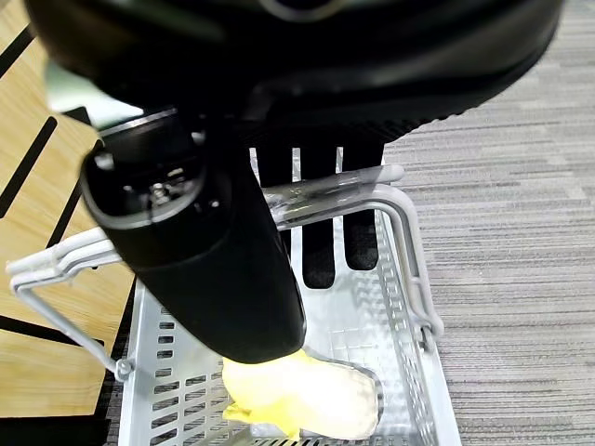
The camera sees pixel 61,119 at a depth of 0.47m.
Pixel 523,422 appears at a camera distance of 0.46m.
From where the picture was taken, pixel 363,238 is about 0.12m away.
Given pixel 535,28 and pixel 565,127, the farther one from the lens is pixel 565,127.
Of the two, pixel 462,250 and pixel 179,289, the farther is pixel 462,250.
